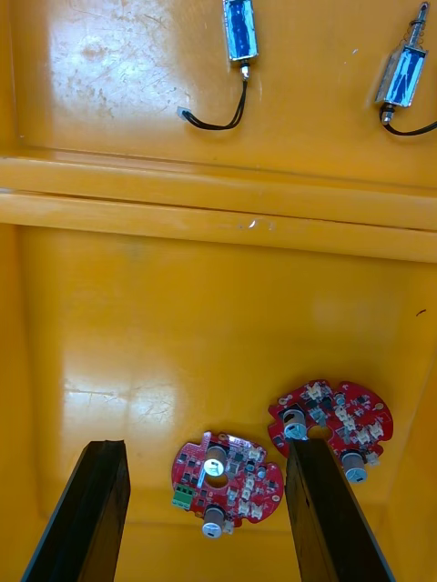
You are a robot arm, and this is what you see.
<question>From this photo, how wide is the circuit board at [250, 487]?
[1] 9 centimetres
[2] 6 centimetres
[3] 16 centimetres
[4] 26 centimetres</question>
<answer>1</answer>
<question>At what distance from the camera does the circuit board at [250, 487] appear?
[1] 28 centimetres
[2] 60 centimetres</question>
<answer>1</answer>
